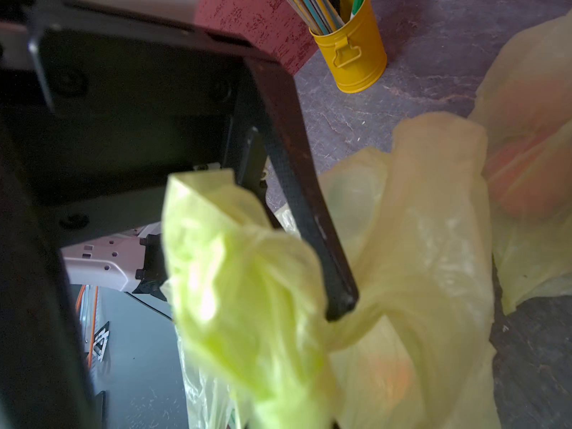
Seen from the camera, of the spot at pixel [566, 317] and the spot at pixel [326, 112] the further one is the spot at pixel [326, 112].
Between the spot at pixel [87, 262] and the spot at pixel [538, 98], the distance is 480 mm.
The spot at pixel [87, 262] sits 308 mm from the camera.
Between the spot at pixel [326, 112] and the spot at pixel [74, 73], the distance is 442 mm.
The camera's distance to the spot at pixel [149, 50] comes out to 64 mm.
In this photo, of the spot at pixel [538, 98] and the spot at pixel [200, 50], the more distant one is the spot at pixel [538, 98].
